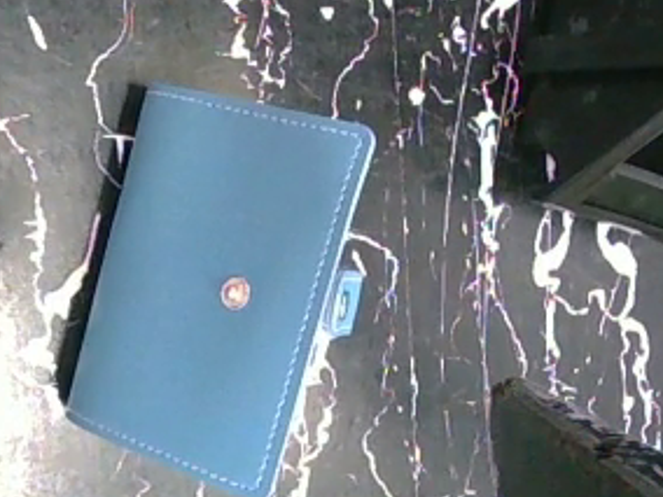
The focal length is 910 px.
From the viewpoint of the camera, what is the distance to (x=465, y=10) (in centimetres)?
35.0

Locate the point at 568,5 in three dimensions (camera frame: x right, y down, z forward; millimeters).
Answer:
(92, -95, 370)

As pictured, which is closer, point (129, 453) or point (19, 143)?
point (19, 143)

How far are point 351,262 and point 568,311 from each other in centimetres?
12.1

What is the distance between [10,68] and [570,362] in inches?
10.70

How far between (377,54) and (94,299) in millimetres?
135

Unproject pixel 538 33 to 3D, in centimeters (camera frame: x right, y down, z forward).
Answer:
(8.1, -8.5, 37.4)

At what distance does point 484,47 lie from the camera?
35.8 cm

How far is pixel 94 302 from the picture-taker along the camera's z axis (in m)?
0.27

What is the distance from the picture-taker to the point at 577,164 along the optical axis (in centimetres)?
33.7

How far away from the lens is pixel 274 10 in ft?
0.99

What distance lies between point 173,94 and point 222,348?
0.08m

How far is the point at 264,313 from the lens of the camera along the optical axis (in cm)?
24.7

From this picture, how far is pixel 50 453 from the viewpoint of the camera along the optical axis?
27.6cm

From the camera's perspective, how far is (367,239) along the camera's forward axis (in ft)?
1.11

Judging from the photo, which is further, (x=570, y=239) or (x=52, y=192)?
(x=570, y=239)

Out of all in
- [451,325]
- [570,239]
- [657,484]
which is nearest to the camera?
[657,484]

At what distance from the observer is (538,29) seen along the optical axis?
0.37m

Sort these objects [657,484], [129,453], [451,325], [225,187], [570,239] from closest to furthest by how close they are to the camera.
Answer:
[657,484] < [225,187] < [129,453] < [451,325] < [570,239]

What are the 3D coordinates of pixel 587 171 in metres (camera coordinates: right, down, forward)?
(0.089, -0.027, 0.333)

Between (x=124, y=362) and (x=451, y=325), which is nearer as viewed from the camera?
(x=124, y=362)

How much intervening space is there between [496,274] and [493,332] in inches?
0.96

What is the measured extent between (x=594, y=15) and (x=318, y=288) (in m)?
0.18
